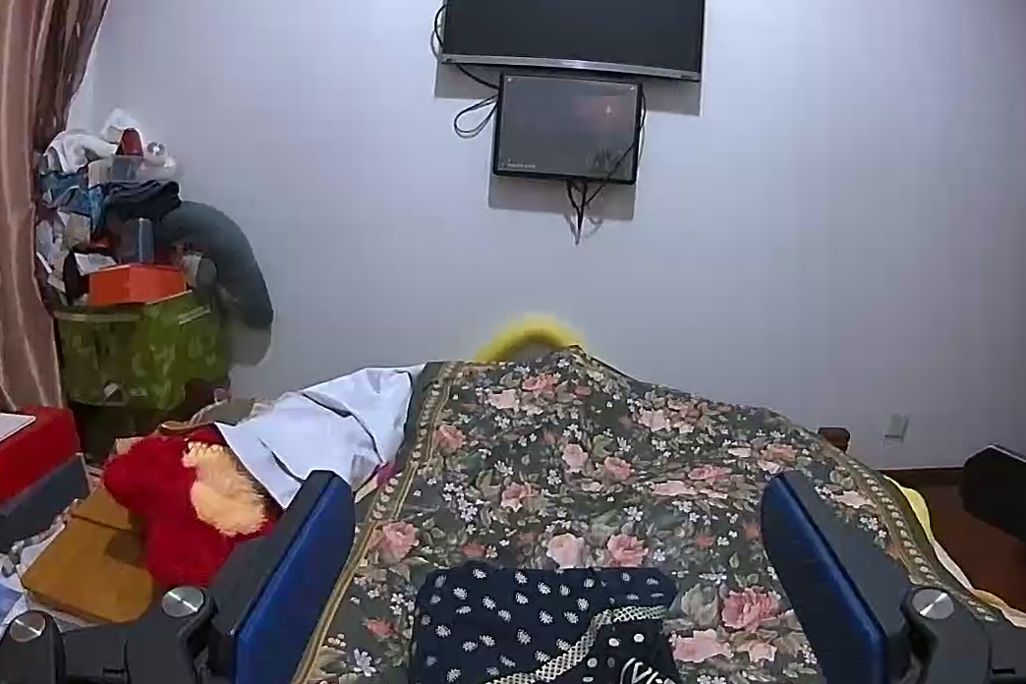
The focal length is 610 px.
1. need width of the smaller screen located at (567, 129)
That'd be about 41 centimeters.
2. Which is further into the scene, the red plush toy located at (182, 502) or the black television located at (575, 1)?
My answer is the black television.
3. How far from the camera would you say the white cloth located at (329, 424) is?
87 centimeters or so.
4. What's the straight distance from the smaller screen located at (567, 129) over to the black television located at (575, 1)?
About 38 centimeters apart.
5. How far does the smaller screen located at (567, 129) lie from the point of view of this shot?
161 centimeters.
